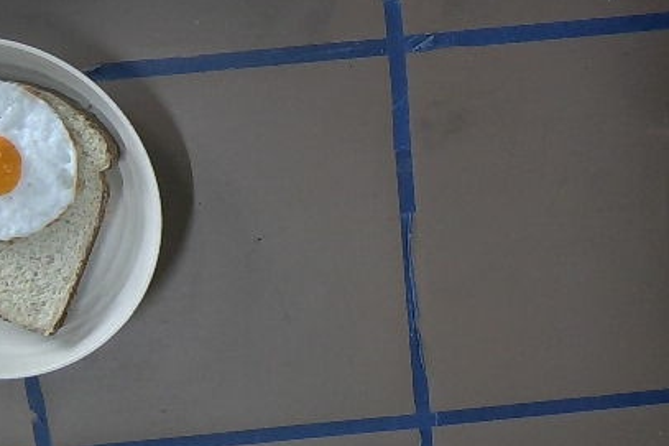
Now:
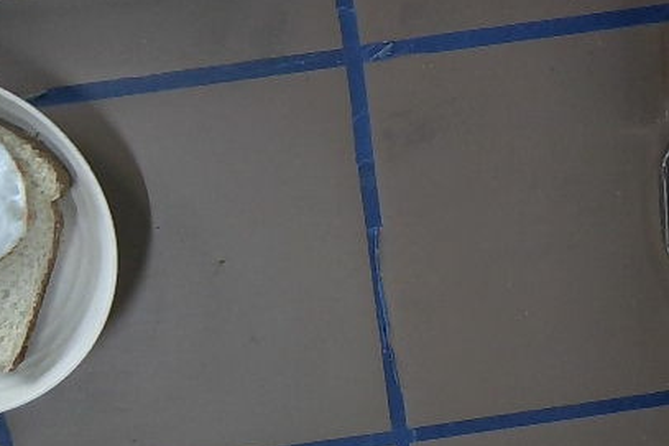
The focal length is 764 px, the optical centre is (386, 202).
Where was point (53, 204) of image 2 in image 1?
[101, 175]
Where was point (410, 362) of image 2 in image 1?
[435, 347]
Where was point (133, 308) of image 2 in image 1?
[172, 280]
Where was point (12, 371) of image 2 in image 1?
[52, 335]
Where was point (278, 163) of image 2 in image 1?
[318, 146]
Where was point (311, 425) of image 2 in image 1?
[336, 404]
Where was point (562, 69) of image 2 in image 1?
[596, 68]
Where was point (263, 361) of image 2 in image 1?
[293, 339]
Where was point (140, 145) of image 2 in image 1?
[187, 123]
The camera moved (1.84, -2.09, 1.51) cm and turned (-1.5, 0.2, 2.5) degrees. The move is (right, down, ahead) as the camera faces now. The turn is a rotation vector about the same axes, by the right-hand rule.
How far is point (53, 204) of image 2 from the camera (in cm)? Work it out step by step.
In image 1: (101, 175)
Lens distortion: small
Without the rotation = (101, 175) rotated by (1.5, -0.2, -2.5) degrees = (96, 167)
Disparity in x = 96 − 53 = 43 px
Pixels from centre = 96 − 386 = -290 px
Depth = (focal length × move right − pixels from centre × move ahead) ÷ disparity = (764 × 1.84 − (-290) × 1.51) ÷ 43 = (1405.76 − (-437.9)) ÷ 43 = 1843.66 ÷ 43 = 42.9 cm
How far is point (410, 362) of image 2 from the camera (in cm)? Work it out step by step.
In image 1: (435, 347)
Lens distortion: small
Without the rotation = (435, 347) rotated by (1.5, -0.2, -2.5) degrees = (438, 324)
Disparity in y = 324 − 362 = -38 px
Pixels from centre = 324 − 202 = 122 px
Depth = (focal length × move down − pixels from centre × move ahead) ÷ disparity = (764 × (-2.09) − 122 × 1.51) ÷ (-38) = (-1596.76 − 184.22) ÷ (-38) = -1780.98 ÷ (-38) = 46.9 cm
